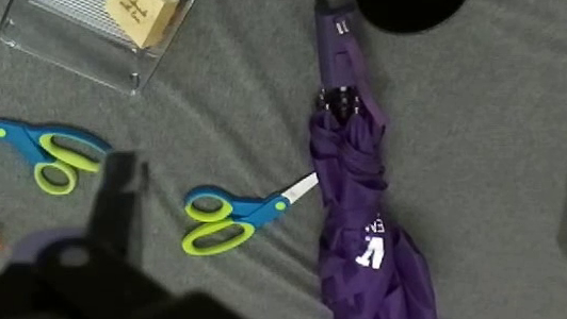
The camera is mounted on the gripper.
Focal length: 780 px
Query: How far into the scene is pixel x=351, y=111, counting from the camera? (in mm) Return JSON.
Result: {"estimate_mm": 717}
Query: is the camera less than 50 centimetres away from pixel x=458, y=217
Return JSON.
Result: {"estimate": false}
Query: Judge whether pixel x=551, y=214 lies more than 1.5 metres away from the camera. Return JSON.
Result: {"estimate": false}
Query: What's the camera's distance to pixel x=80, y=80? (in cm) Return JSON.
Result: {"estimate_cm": 71.0}
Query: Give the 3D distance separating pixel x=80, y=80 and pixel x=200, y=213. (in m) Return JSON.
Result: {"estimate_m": 0.200}
